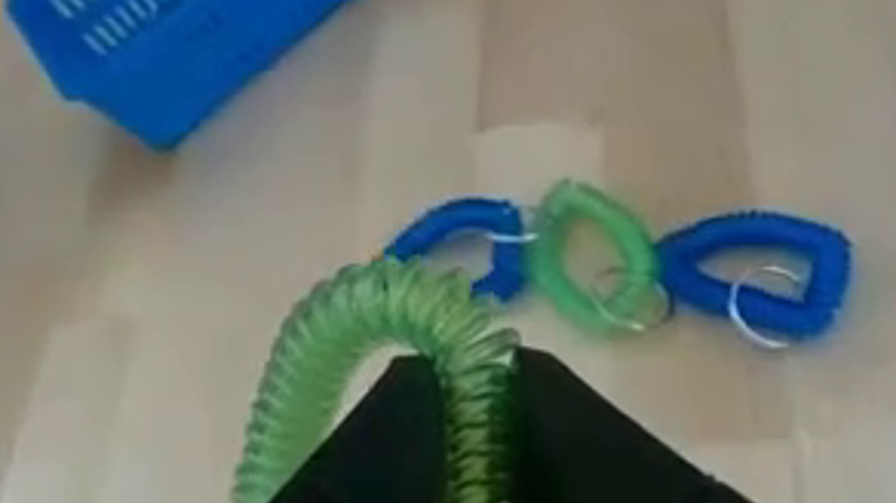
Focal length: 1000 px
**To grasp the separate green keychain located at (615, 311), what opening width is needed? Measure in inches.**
Approx. 1.5 inches.

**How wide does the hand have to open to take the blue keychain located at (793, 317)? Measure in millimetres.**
Approx. 50 millimetres.

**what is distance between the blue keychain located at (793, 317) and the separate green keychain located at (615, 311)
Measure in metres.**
Approx. 0.050 metres.

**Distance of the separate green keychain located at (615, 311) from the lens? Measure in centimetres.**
Approx. 30.1 centimetres.

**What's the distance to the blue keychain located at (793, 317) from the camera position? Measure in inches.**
Approx. 10.8 inches.

